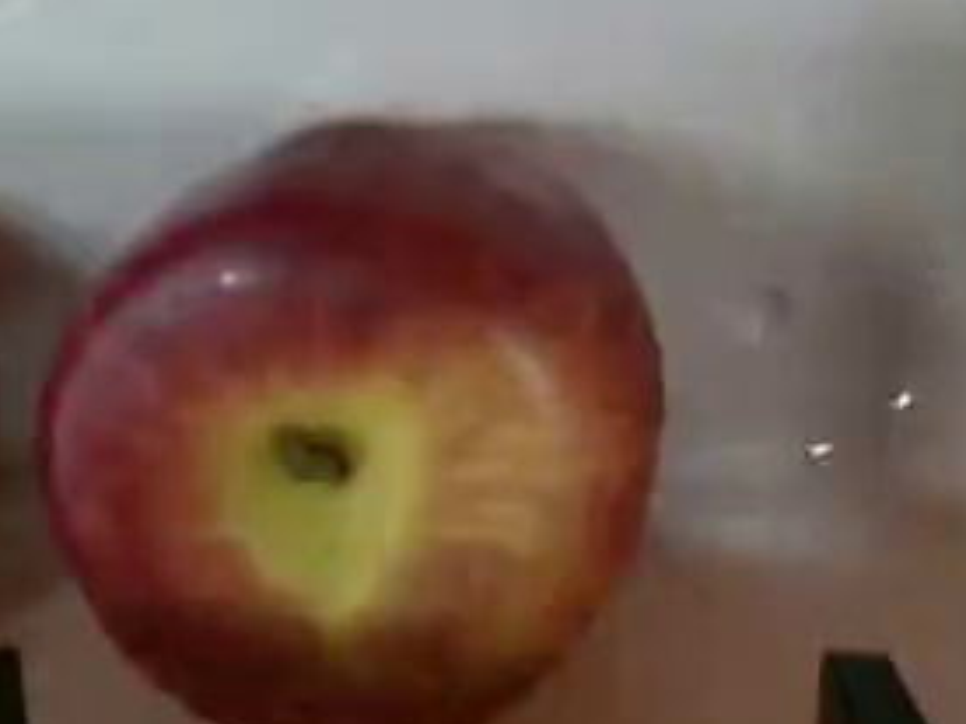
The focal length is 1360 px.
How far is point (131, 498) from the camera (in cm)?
14.5
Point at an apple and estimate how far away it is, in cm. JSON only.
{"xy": [351, 407], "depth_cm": 13.9}
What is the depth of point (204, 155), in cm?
20.3
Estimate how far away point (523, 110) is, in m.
0.199
